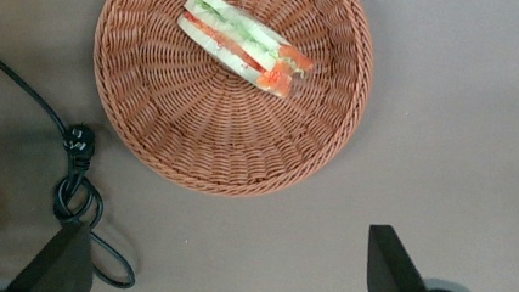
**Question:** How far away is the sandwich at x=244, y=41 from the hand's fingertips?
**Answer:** Roughly 28.4 cm

